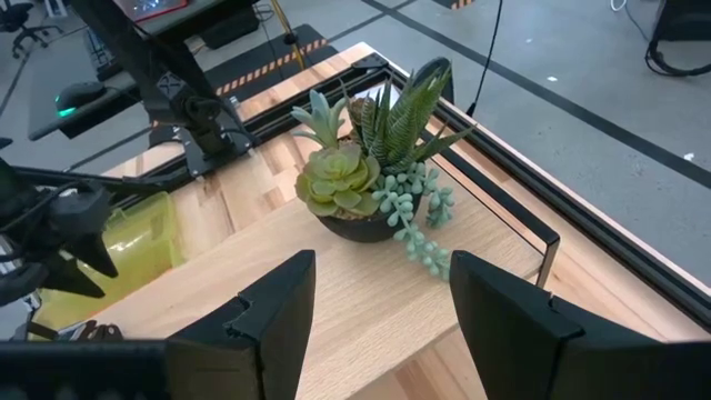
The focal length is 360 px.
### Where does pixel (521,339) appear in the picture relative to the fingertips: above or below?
below

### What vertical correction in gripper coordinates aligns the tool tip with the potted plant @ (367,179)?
down: 23mm

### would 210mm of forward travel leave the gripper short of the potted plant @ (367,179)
no

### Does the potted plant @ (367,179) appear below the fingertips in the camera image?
no

